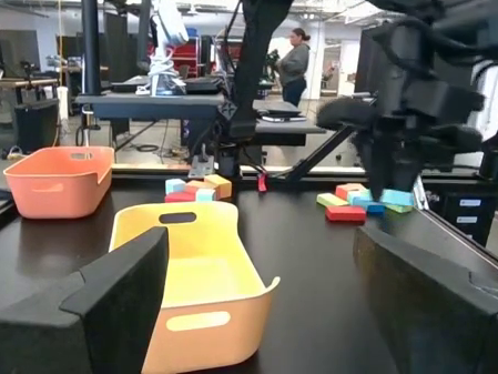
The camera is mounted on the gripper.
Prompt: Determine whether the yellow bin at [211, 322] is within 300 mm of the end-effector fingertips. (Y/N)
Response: Y

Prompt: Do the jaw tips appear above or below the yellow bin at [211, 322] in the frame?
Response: above

